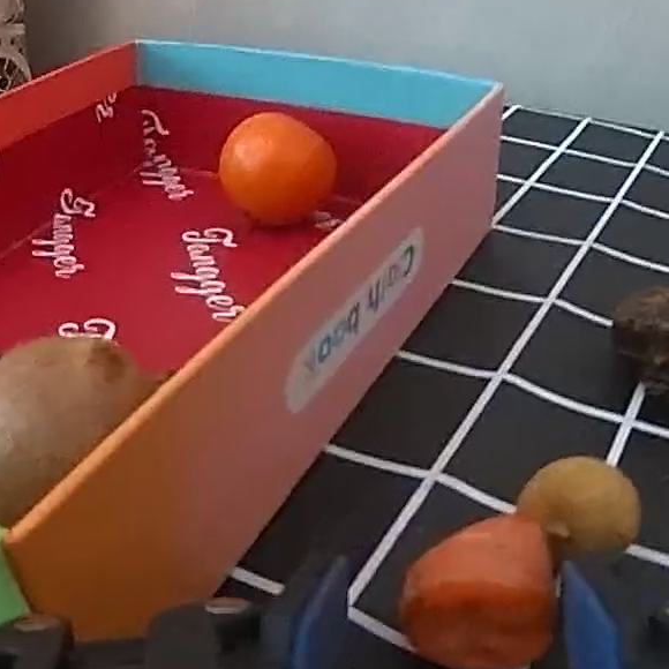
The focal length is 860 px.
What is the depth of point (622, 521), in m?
0.176
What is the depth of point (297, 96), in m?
0.323
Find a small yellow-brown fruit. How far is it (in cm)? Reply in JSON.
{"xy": [583, 502], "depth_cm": 17.7}
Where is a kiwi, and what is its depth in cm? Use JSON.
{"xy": [36, 418], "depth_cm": 13.3}
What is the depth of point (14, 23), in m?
0.539
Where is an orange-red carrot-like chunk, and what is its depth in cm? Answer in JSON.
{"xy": [481, 599], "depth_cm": 12.8}
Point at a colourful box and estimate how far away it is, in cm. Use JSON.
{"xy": [234, 391], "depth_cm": 16.3}
